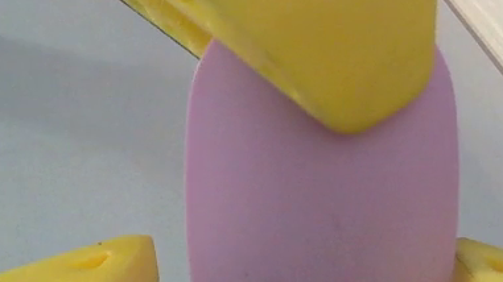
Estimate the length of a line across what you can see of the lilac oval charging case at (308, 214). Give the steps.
True span ≈ 4.0 cm
Opposite edges: (187, 209), (456, 222)
Span in pixels = √((456 − 187)² + (222 − 209)²) = 269 px
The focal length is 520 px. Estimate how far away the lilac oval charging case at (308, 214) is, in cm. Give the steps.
Depth = focal length × true span / span in pixels = 520 × 4.0 / 269 = 7.7 cm
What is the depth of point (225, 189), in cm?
7.4
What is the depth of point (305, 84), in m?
0.061
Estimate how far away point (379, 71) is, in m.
0.064
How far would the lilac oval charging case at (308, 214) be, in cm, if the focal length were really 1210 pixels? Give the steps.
Depth = focal length × true span / span in pixels = 1210 × 4.0 / 269 = 18.0 cm
